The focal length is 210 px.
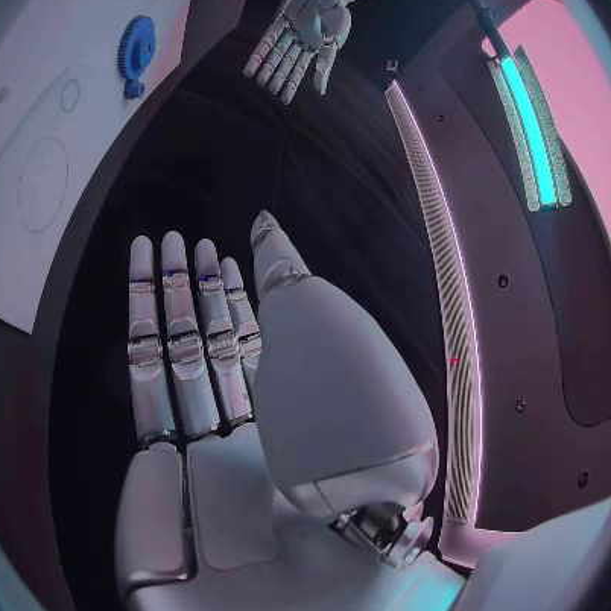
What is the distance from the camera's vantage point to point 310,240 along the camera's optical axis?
0.735 meters

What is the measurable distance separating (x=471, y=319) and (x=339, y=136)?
1.332 m

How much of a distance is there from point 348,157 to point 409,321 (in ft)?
2.711

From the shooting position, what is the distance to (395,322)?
37.60 inches

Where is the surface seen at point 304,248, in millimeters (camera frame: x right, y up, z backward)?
(-2, 160, -709)

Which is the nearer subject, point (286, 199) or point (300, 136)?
point (286, 199)

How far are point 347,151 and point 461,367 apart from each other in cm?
134.6

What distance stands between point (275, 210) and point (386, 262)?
64.7cm

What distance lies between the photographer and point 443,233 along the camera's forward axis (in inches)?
59.30

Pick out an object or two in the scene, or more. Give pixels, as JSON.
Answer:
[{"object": "gear", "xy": [137, 47]}]

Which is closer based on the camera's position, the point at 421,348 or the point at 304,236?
the point at 304,236

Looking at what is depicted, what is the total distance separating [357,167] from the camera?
110.8 centimetres

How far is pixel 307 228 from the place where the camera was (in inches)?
29.16

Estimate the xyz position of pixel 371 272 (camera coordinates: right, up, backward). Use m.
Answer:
(0.307, 0.120, -0.923)

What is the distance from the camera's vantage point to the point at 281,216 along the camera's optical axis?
2.211 ft

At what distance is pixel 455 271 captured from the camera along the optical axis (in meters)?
1.368

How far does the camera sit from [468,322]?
1.206 metres
